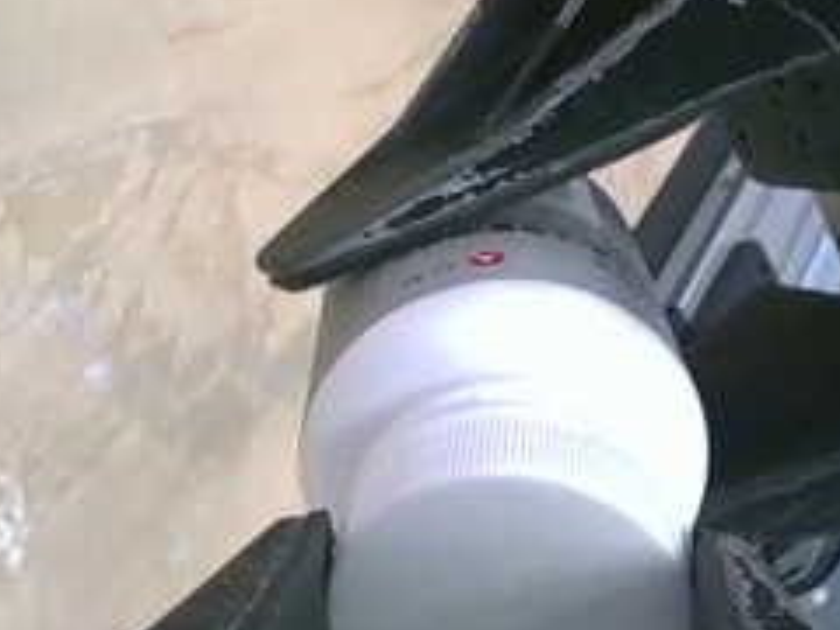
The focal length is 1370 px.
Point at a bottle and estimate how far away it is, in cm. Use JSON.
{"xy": [502, 421], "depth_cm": 14.0}
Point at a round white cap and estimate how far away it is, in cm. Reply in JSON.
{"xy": [509, 614], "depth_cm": 14.1}
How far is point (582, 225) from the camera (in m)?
0.18
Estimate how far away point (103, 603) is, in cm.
34.6
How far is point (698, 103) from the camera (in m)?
0.16
